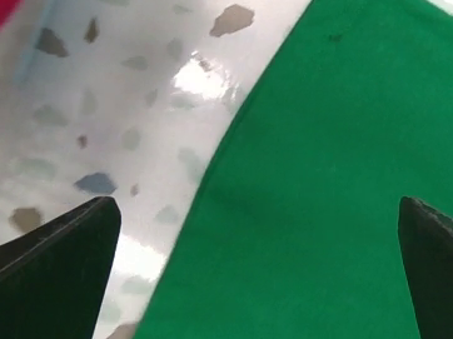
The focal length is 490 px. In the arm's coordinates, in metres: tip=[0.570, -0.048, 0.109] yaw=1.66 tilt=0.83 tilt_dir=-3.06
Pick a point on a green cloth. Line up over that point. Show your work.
Green cloth: pixel (279, 322)
Where the gripper would land: (263, 175)
Error right in the picture ≈ 0.007 m
Error up in the picture ≈ -0.074 m
Picture right, in the arm's axes = (cos(yaw), sin(yaw)) = (cos(1.66), sin(1.66)) = (-0.089, 0.996)
Picture up, in the arm's axes = (-sin(yaw), cos(yaw)) = (-0.996, -0.089)
Move = error right × picture right + error up × picture up = 0.007 × (-0.089, 0.996) + (-0.074) × (-0.996, -0.089) = (0.073, 0.014) m
Target = tip + move = (0.570, -0.048) + (0.073, 0.014) = (0.643, -0.034) m
Length of the move = √(0.073² + 0.014²) = 0.074 m
Already lined up (within 0.02 m)? 0.074 ≥ 0.02, so no
